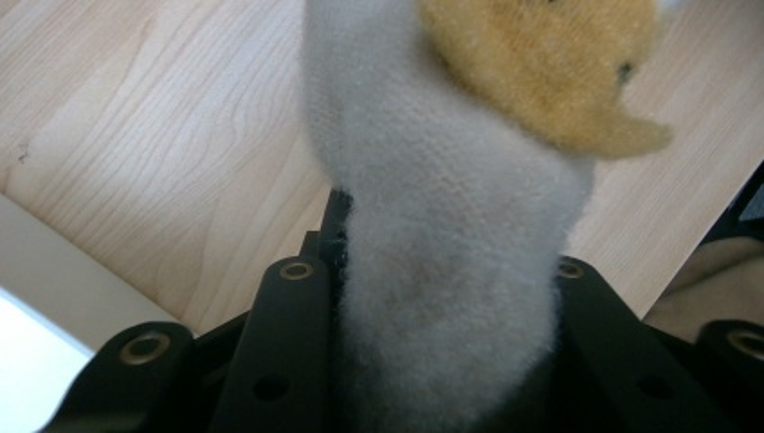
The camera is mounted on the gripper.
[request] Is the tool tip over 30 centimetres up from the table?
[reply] no
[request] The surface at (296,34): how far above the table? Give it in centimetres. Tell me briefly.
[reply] It's 0.0 centimetres up.
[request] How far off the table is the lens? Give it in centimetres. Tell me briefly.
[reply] It's 23.8 centimetres up.
